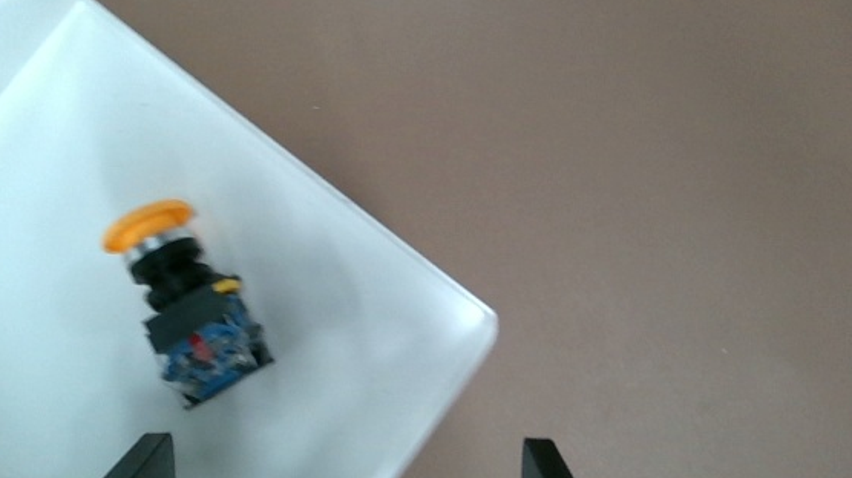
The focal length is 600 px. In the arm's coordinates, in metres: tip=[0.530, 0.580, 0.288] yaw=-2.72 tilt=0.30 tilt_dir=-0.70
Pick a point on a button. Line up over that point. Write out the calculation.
Button: pixel (187, 304)
Going straight down, the gripper lands at: (394, 409)
Offset right in the image ≈ -0.079 m
Offset up in the image ≈ 0.044 m
Image right, in the arm's axes = (cos(yaw), sin(yaw)) = (cos(-2.72), sin(-2.72)) = (-0.912, -0.409)
Image up, in the arm's axes = (-sin(yaw), cos(yaw)) = (0.409, -0.912)
Move = offset right · image right + offset up · image up = -0.079 · (-0.912, -0.409) + 0.044 · (0.409, -0.912) = (0.090, -0.008) m
Goal = tip + move = (0.530, 0.580) + (0.090, -0.008) = (0.620, 0.572) m
Length of the move = √(0.090² + (-0.008)²) = 0.090 m
Lined up already (within 0.02 m)? 0.090 ≥ 0.02, so no
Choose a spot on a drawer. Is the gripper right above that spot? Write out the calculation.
Drawer: pixel (405, 281)
Going straight down, the gripper lands at: (394, 409)
Offset right in the image ≈ 0.005 m
Offset up in the image ≈ 0.053 m
Image right, in the arm's axes = (cos(yaw), sin(yaw)) = (cos(-2.72), sin(-2.72)) = (-0.912, -0.409)
Image up, in the arm's axes = (-sin(yaw), cos(yaw)) = (0.409, -0.912)
Move = offset right · image right + offset up · image up = 0.005 · (-0.912, -0.409) + 0.053 · (0.409, -0.912) = (0.017, -0.050) m
Goal = tip + move = (0.530, 0.580) + (0.017, -0.050) = (0.547, 0.530) m
Length of the move = √(0.017² + (-0.050)²) = 0.053 m
Lined up (within 0.02 m)? 0.053 ≥ 0.02, so no
